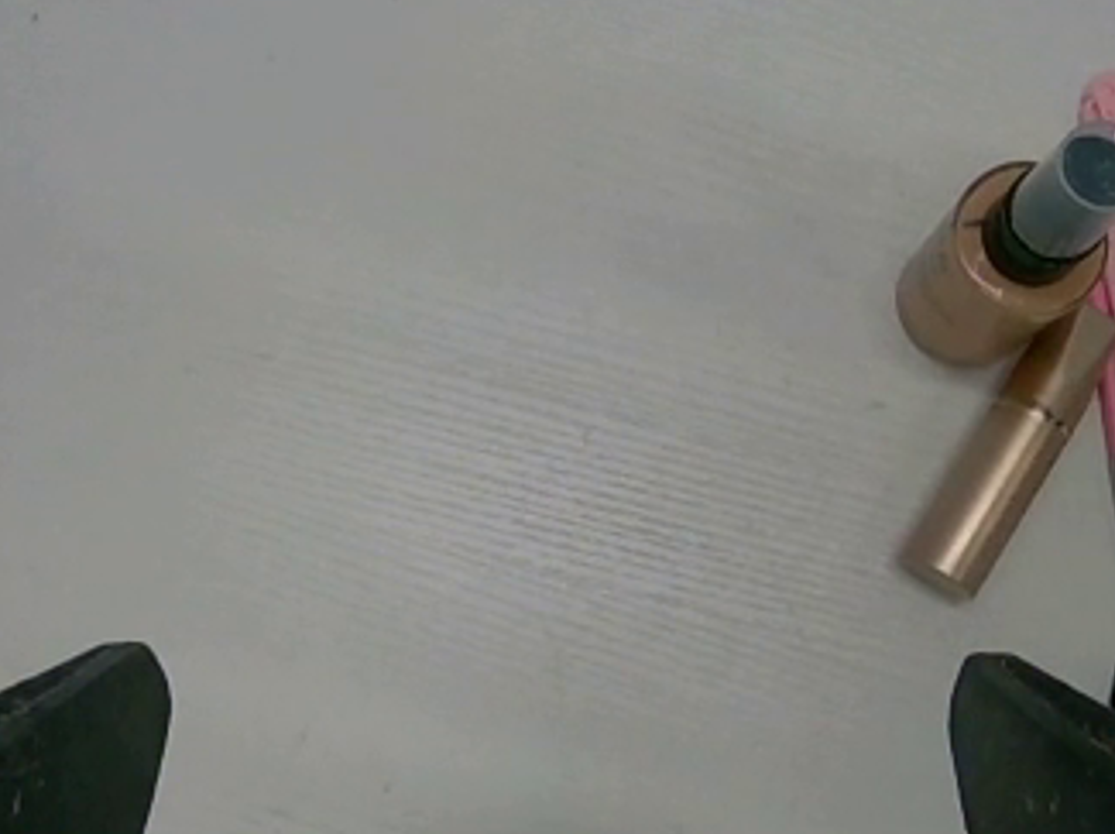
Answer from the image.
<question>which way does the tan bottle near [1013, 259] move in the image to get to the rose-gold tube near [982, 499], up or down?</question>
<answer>down</answer>
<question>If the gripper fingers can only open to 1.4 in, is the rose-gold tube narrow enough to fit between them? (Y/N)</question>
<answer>Y</answer>
